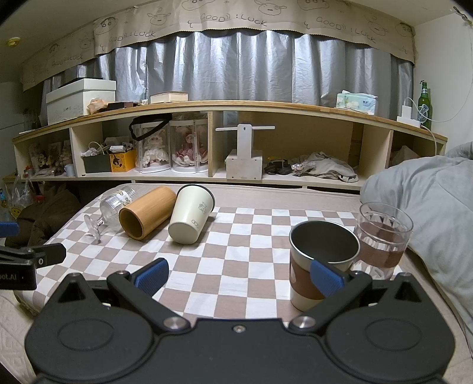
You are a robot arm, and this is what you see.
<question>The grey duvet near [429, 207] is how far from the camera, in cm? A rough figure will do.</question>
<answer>about 41cm</answer>
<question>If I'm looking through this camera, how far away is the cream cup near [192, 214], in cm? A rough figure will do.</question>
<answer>about 38cm</answer>
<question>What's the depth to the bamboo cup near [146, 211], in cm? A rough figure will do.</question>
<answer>about 39cm</answer>
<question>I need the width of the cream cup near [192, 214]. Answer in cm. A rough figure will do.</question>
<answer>about 7cm</answer>
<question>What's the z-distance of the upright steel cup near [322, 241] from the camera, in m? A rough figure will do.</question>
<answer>about 0.27m</answer>
